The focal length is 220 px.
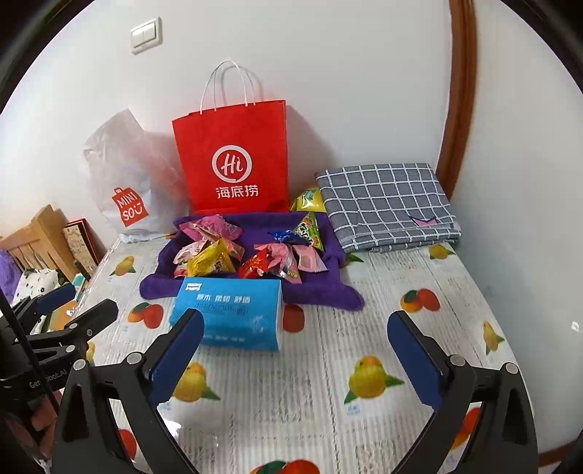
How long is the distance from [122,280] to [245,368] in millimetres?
352

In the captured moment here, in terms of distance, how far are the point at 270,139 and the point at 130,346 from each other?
0.457 meters

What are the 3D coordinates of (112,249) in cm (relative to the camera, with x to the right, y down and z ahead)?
(-50.7, 0.4, 46.9)

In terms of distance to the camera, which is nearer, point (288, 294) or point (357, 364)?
point (357, 364)

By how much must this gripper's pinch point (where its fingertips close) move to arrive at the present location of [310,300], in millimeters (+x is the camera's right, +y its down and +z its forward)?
(22, 47, 221)

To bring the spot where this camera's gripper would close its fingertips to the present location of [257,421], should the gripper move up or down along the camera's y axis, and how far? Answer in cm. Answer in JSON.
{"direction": "down", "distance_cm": 17.6}

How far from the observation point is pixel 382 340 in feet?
0.975

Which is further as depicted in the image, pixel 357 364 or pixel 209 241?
pixel 209 241

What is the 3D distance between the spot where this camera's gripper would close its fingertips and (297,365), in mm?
192

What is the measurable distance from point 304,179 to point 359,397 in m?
0.509

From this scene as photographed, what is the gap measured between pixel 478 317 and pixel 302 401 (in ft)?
1.104

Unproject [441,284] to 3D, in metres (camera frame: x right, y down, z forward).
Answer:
(0.282, 0.070, 0.369)

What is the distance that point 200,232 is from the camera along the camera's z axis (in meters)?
0.430

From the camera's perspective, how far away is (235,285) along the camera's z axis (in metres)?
0.310

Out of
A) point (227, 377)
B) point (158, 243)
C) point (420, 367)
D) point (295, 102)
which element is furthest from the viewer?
point (158, 243)

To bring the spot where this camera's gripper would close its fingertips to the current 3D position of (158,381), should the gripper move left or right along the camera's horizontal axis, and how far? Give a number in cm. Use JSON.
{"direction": "left", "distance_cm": 5.1}

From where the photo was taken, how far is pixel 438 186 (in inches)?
20.47

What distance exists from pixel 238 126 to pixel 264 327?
35.6cm

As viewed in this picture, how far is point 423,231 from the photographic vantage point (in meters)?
0.445

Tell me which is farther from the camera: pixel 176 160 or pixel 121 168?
pixel 176 160

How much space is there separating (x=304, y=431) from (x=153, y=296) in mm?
339

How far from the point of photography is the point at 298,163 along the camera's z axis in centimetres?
54.7

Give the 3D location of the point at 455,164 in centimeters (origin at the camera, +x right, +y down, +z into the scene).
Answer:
(46.6, -24.5, 50.4)

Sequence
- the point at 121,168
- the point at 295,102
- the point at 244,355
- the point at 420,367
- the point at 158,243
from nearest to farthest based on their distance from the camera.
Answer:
the point at 420,367 < the point at 244,355 < the point at 121,168 < the point at 295,102 < the point at 158,243

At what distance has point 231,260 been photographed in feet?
1.379

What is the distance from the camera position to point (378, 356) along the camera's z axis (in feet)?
0.914

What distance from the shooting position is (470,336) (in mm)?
271
